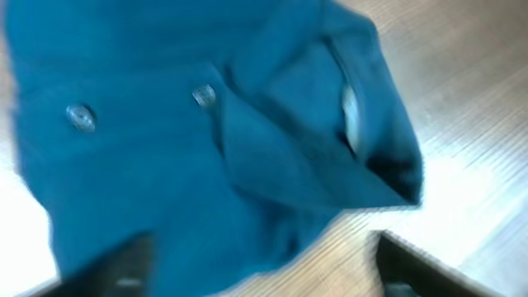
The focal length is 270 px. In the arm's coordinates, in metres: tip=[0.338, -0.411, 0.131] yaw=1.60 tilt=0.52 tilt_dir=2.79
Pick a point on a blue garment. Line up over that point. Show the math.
Blue garment: pixel (228, 177)
Spot straight below the gripper: (230, 192)
Offset right in the image ≈ -0.002 m
Offset up in the image ≈ 0.012 m
Image right, in the arm's axes = (cos(yaw), sin(yaw)) = (cos(1.60), sin(1.60)) = (-0.029, 1.000)
Image up, in the arm's axes = (-sin(yaw), cos(yaw)) = (-1.000, -0.029)
Move = offset right × image right + offset up × image up = -0.002 × (-0.029, 1.000) + 0.012 × (-1.000, -0.029) = (-0.012, -0.002) m
New position = tip + move = (0.338, -0.411) + (-0.012, -0.002) = (0.326, -0.413) m
Distance to move = √((-0.012)² + (-0.002)²) = 0.012 m
Lined up before moving (within 0.02 m)? 0.012 < 0.02, so yes
